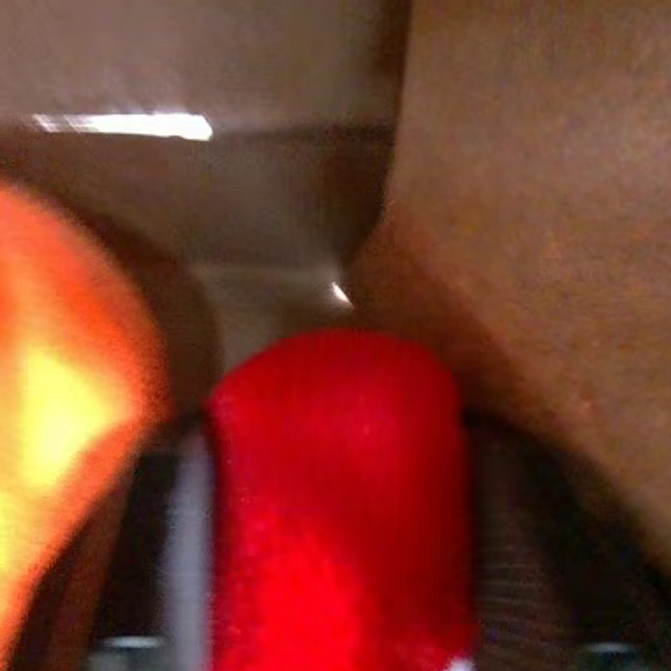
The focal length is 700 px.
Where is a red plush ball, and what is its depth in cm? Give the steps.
Position in the image: (342, 603)
Opposite edges: (216, 564), (469, 580)
Apparent size = √((469 - 216)² + (580 - 564)²) = 254 px
True size ≈ 3.0 cm
Distance from the camera = focal length · true size / apparent size = 700 · 3.0 / 254 = 8.3 cm
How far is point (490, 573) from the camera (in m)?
0.08
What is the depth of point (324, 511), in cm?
8.0
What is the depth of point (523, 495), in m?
0.07
